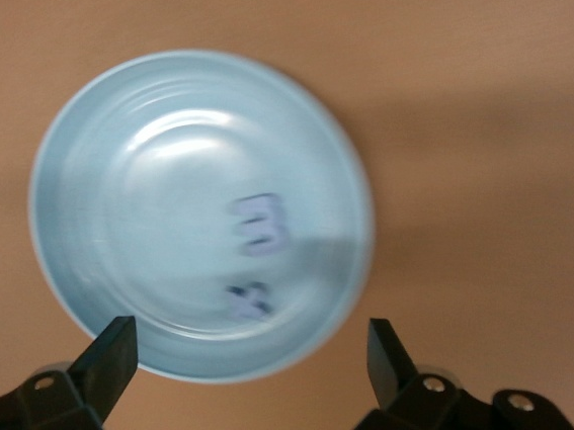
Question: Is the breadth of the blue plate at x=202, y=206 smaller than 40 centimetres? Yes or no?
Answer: yes

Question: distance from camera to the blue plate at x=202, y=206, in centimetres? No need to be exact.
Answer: 24 centimetres

